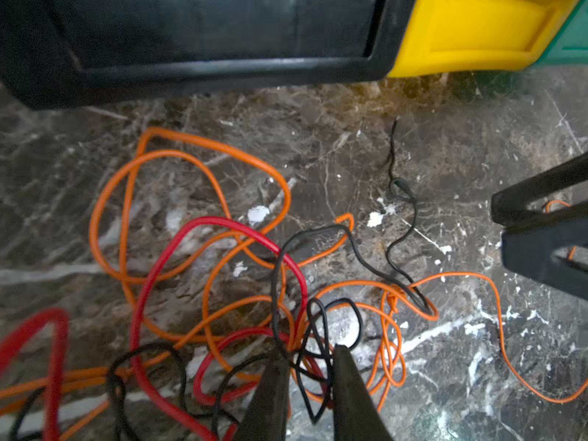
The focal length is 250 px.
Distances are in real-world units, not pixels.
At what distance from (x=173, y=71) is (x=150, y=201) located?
45 mm

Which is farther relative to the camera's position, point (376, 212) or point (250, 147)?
point (376, 212)

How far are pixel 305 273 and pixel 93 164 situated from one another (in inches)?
3.53

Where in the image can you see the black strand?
(415,215)

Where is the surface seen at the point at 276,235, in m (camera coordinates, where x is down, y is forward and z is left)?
(0.006, 0.112, 0.007)

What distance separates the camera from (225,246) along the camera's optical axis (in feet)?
0.342

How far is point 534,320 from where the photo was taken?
17.7cm

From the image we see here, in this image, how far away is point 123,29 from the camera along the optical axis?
6.3 cm

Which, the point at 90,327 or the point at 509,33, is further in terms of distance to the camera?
the point at 509,33

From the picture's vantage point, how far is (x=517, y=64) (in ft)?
0.448

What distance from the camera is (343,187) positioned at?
0.126m

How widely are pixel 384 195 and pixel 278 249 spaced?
0.228ft

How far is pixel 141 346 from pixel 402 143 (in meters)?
0.153

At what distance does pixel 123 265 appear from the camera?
92 mm

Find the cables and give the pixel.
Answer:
(226,267)

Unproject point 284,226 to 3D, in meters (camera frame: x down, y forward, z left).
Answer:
(0.003, 0.113, 0.004)

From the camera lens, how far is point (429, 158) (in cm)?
14.9

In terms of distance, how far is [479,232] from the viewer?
161 millimetres

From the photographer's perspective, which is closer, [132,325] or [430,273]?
[132,325]
